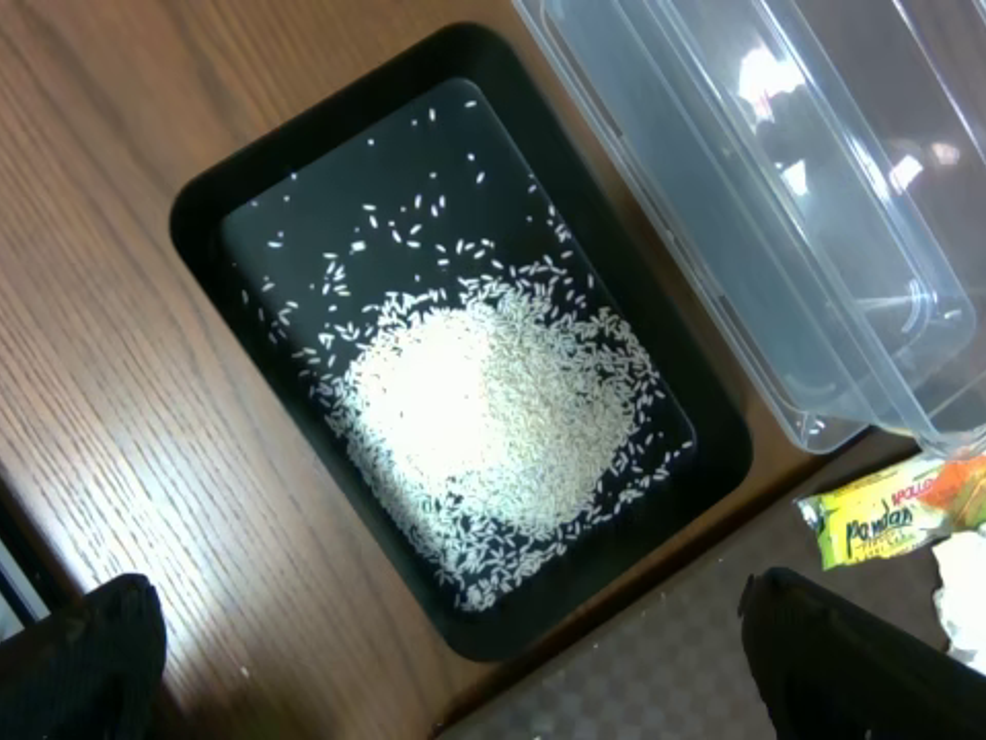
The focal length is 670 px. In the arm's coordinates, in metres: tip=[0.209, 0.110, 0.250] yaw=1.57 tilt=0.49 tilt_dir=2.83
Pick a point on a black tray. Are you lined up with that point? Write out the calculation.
Black tray: at (465, 54)
Going straight down, the gripper lands at: (366, 441)
Offset right in the image ≈ 0.048 m
Offset up in the image ≈ 0.201 m
Image right, in the arm's axes = (cos(yaw), sin(yaw)) = (cos(1.57), sin(1.57)) = (0.001, 1.000)
Image up, in the arm's axes = (-sin(yaw), cos(yaw)) = (-1.000, 0.001)
Move = offset right · image right + offset up · image up = 0.048 · (0.001, 1.000) + 0.201 · (-1.000, 0.001) = (-0.201, 0.048) m
Target = tip + move = (0.209, 0.110) + (-0.201, 0.048) = (0.008, 0.158) m
Distance to move = √((-0.201)² + 0.048²) = 0.207 m
Lined up (within 0.02 m)? 0.207 ≥ 0.02, so no
